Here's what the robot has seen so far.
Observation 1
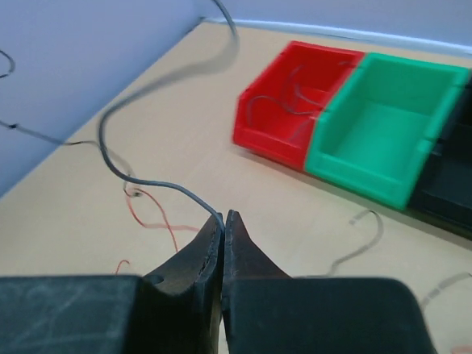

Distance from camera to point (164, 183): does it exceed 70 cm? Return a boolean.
false
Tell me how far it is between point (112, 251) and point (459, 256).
41.1 cm
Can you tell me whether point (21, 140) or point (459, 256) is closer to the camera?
point (459, 256)
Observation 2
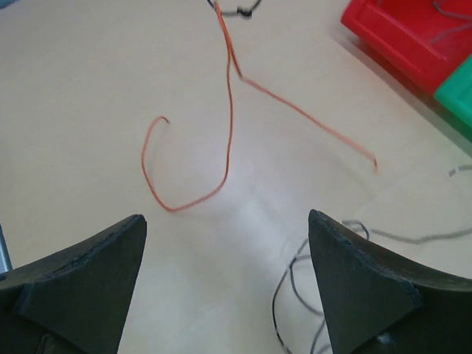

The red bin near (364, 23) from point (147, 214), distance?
27.2 cm
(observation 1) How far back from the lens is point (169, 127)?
56.4 cm
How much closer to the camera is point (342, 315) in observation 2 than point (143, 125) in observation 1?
48.7 cm
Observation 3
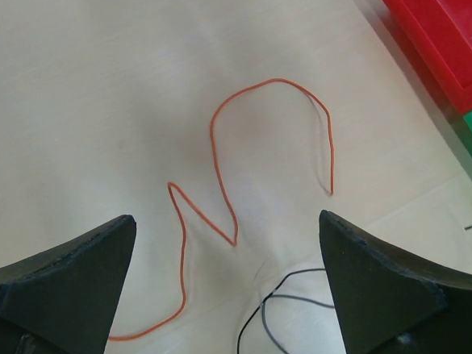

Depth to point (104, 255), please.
11.4 cm
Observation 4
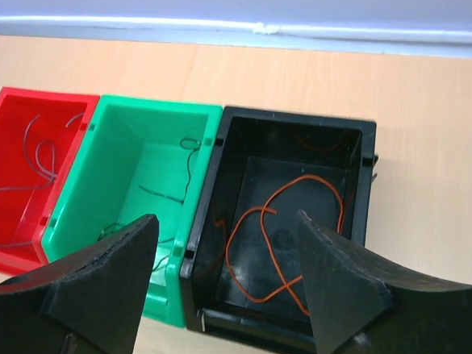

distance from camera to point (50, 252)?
25.6 cm
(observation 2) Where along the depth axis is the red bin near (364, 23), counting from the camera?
30.2 cm
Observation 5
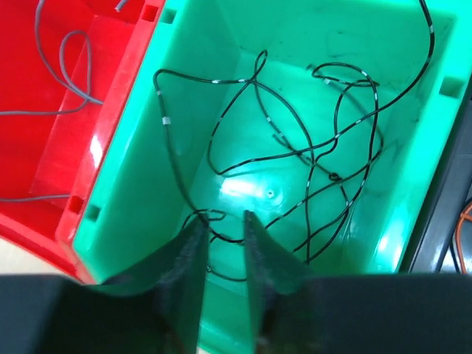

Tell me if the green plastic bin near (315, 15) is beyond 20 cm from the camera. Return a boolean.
false
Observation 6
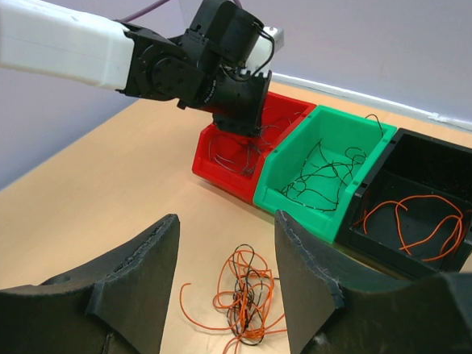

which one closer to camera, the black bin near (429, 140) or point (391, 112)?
the black bin near (429, 140)
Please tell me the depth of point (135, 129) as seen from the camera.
66.0 cm
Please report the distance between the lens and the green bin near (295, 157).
47.5 cm
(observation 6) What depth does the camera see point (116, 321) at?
7.1 cm
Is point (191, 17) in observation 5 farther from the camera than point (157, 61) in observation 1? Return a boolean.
false
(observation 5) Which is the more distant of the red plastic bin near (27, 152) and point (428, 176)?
the red plastic bin near (27, 152)
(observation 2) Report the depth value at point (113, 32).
39.9 cm
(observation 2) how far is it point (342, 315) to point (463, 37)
34.3 cm
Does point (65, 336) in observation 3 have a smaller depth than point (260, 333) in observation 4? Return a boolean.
true
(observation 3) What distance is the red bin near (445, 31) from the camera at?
22.1 cm
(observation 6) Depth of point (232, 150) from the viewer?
52.7 cm
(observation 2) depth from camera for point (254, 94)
32.7 cm
